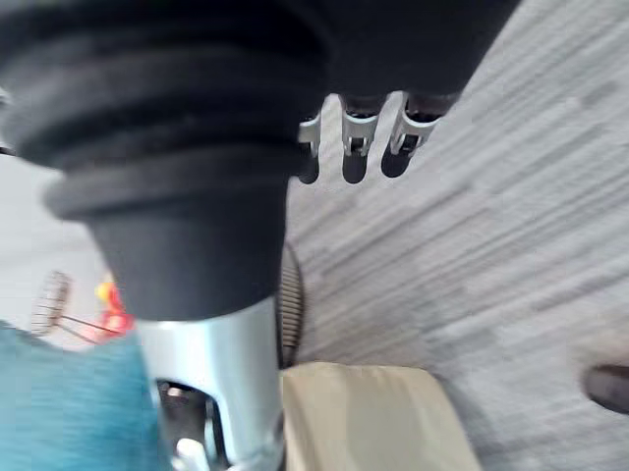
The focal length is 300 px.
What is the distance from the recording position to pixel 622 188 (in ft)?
1.582

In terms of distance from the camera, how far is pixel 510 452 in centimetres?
47.9

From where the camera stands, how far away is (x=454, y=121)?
735 mm

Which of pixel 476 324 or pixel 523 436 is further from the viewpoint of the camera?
pixel 476 324

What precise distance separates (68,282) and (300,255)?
33.07 inches

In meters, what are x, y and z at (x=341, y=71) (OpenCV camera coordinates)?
(0.008, -0.039, 0.065)

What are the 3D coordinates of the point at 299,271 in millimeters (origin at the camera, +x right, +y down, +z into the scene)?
(-22, 77, 943)

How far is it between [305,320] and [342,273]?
178 mm

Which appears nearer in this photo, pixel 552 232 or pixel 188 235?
pixel 188 235

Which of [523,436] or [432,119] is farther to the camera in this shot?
[523,436]

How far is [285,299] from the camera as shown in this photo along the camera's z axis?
818 millimetres

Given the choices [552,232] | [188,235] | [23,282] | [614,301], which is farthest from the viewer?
[23,282]

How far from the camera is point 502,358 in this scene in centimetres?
52.6

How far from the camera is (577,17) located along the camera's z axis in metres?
0.604

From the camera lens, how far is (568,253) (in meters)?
0.508

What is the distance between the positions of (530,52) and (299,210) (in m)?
0.723

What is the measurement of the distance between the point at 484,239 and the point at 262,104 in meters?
0.676

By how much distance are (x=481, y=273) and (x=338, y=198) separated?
1.532 feet

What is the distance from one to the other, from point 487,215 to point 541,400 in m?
0.346

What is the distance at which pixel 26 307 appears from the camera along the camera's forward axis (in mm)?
918

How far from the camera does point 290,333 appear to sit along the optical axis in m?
0.812

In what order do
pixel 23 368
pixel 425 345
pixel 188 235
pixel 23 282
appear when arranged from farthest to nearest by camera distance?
pixel 23 282 > pixel 425 345 > pixel 23 368 > pixel 188 235

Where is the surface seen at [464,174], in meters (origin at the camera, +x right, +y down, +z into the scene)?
(0.362, -0.167, 0.678)
